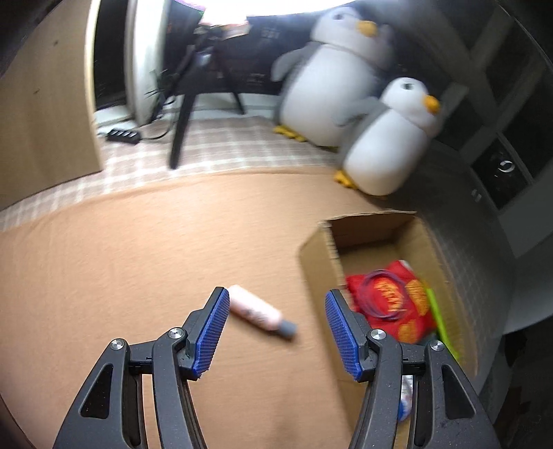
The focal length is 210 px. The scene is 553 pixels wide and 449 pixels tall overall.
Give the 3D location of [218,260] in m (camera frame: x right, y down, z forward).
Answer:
(-0.061, 0.026, 0.213)

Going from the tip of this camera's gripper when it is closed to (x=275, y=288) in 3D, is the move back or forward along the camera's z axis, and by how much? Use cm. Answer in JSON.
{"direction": "forward", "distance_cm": 8.5}

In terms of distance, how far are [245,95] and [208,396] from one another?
484mm

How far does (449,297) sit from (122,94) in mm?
615

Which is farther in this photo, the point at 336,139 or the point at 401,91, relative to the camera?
the point at 336,139

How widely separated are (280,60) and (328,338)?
1.374 ft

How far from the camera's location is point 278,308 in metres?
0.207

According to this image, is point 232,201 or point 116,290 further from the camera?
point 232,201

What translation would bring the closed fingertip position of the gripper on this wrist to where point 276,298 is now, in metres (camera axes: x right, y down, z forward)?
(-0.001, 0.030, 0.081)

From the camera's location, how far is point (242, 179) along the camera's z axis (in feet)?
0.900

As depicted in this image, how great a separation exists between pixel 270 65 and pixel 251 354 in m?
0.448

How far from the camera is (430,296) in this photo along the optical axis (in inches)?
7.97

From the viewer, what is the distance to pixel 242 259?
0.221m

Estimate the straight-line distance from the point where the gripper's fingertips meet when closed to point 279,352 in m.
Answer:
0.096

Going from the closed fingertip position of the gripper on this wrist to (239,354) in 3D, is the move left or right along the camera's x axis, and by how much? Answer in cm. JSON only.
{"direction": "left", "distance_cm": 3.5}

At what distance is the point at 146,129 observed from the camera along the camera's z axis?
0.899ft

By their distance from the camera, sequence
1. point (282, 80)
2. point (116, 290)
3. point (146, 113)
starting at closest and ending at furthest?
1. point (116, 290)
2. point (146, 113)
3. point (282, 80)

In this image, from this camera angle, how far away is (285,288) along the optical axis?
0.220 meters

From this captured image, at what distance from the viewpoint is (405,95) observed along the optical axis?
0.640 ft

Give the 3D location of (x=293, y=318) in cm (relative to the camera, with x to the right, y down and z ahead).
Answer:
(1.6, 8.5, 20.6)

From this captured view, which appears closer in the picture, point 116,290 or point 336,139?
point 116,290

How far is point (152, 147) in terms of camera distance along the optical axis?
26.3 cm

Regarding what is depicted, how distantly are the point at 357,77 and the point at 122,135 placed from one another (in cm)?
38.1

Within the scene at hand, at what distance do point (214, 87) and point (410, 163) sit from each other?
0.370 meters

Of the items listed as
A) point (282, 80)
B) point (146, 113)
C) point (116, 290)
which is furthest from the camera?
point (282, 80)

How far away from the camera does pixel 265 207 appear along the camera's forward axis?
0.262 m

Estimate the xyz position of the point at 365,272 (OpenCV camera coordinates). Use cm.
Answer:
(11.1, 4.7, 25.1)
